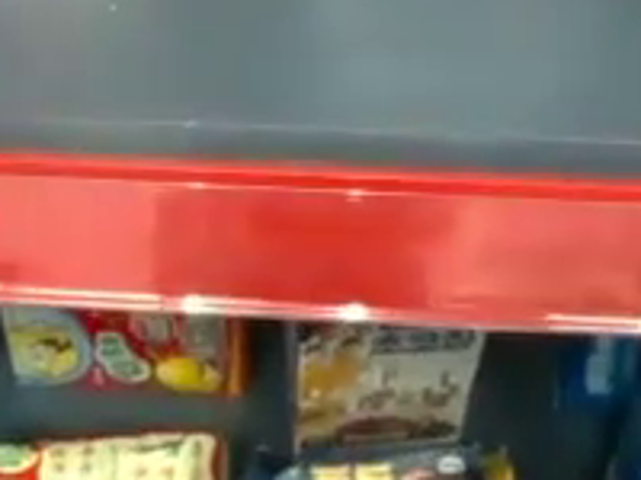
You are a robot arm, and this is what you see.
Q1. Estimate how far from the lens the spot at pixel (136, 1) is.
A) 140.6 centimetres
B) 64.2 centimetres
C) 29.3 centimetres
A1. C

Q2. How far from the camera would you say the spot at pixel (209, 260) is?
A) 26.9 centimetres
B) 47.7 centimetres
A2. A

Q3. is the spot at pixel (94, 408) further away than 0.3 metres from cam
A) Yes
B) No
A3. A

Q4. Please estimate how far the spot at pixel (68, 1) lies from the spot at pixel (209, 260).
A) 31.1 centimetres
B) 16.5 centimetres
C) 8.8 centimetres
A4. C

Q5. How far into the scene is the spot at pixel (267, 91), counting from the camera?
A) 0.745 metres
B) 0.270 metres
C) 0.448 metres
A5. B

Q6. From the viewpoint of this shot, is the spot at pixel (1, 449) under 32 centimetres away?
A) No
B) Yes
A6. A

